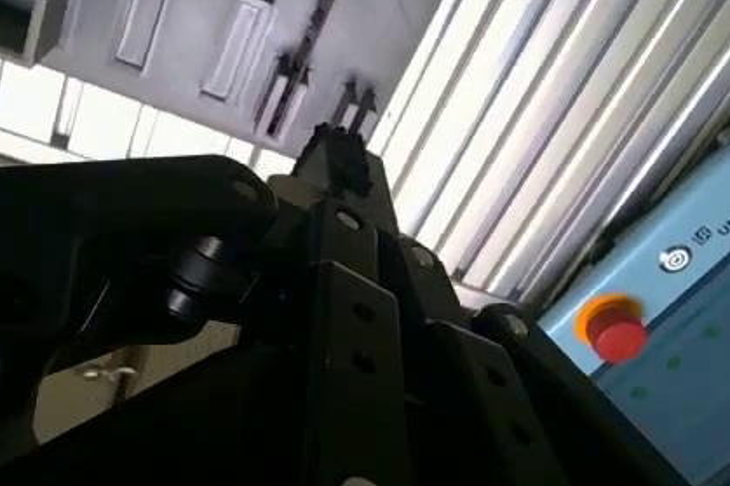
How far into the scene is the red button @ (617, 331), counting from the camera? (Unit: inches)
About 14.2 inches
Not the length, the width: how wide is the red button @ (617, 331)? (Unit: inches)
About 1.1 inches
